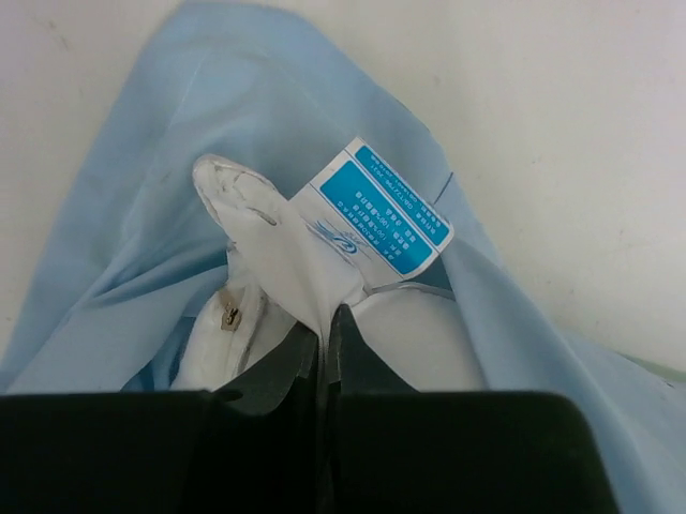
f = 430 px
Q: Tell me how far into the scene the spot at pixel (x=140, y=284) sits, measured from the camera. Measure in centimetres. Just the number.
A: 18.4
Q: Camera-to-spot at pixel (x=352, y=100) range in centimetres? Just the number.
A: 22.6
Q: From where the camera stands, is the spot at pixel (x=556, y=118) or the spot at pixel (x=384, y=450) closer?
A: spot at pixel (x=384, y=450)
